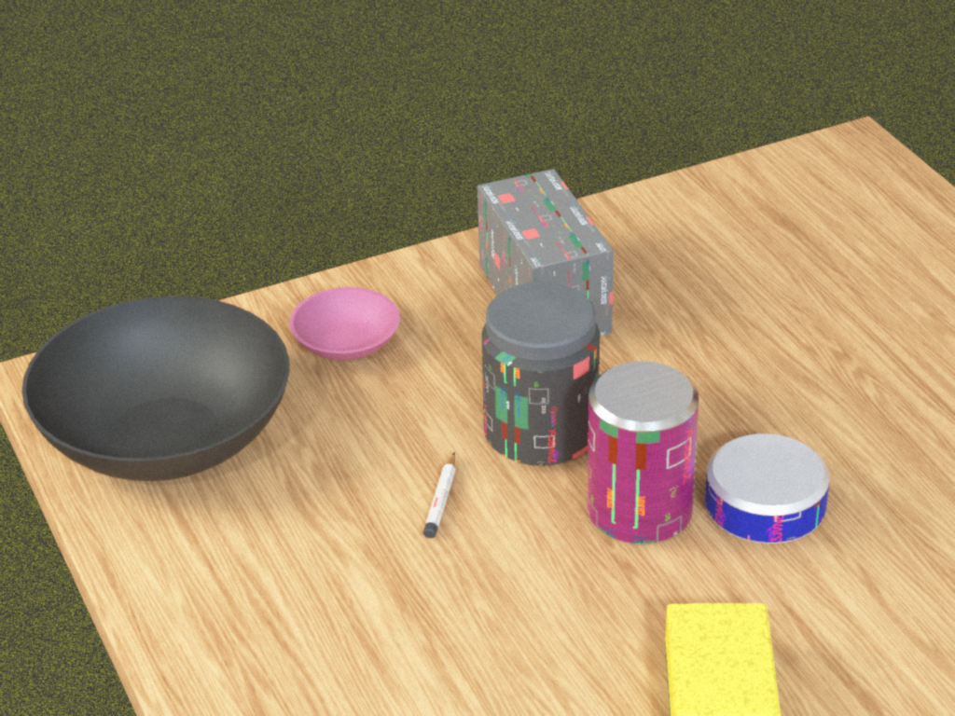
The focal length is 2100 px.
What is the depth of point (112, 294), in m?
2.863
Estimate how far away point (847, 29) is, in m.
3.399
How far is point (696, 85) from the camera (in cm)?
327.0
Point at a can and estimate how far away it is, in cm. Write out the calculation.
Pixel: (767, 488)
Edge pixels: (706, 488), (828, 488)
Size in pixels = 828 − 706 = 122 px
Physical size ≈ 8.4 cm
Distance = focal length × physical size ÷ size in pixels = 2100 × 8.4 ÷ 122 = 144.6 cm
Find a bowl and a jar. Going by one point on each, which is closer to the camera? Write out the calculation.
Bowl: pixel (344, 323), depth ≈ 165.7 cm
Jar: pixel (539, 372), depth ≈ 146.2 cm
Comparison: 146.2 < 165.7
Answer: jar
